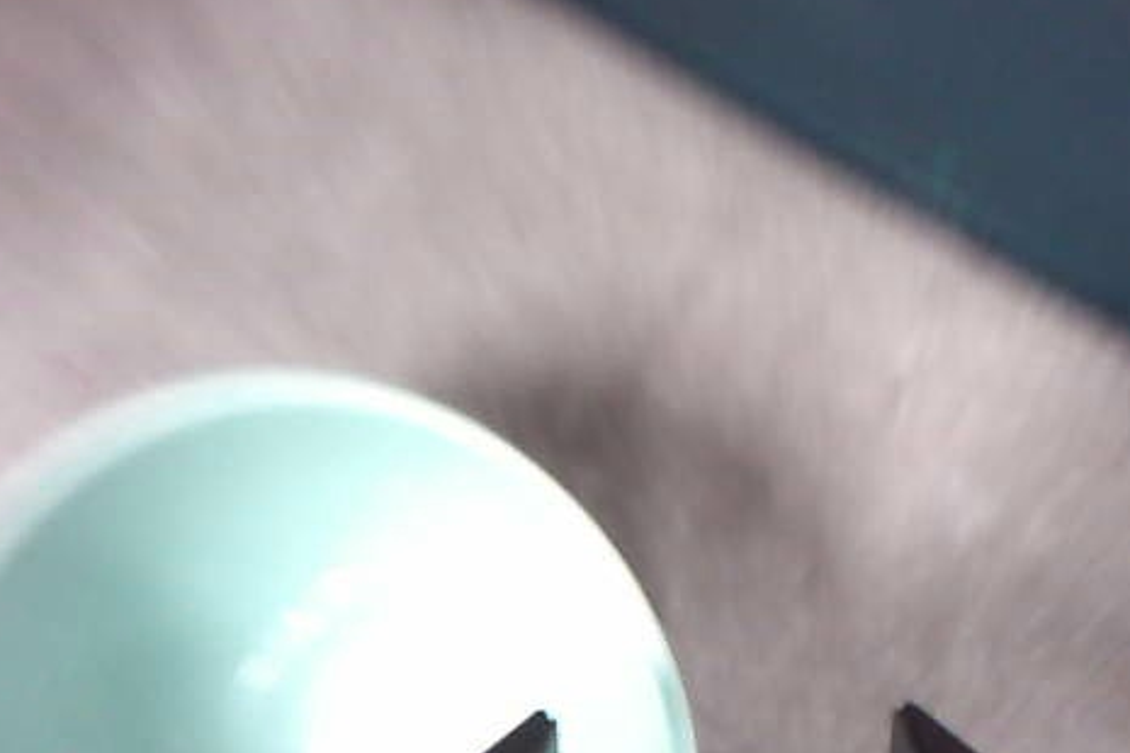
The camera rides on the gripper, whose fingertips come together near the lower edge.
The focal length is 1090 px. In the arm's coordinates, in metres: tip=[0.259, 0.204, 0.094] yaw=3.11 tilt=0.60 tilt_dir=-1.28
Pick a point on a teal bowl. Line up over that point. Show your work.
Teal bowl: at (266, 596)
Where the gripper would land: (805, 731)
Error right in the picture ≈ -0.096 m
Error up in the picture ≈ 0.022 m
Picture right, in the arm's axes = (cos(yaw), sin(yaw)) = (cos(3.11), sin(3.11)) = (-1.000, 0.032)
Picture up, in the arm's axes = (-sin(yaw), cos(yaw)) = (-0.032, -1.000)
Move = error right × picture right + error up × picture up = -0.096 × (-1.000, 0.032) + 0.022 × (-0.032, -1.000) = (0.095, -0.025) m
New position = tip + move = (0.259, 0.204) + (0.095, -0.025) = (0.354, 0.179) m
Distance to move = √(0.095² + (-0.025)²) = 0.098 m
Lined up before the move (within 0.02 m)? 0.098 ≥ 0.02, so no
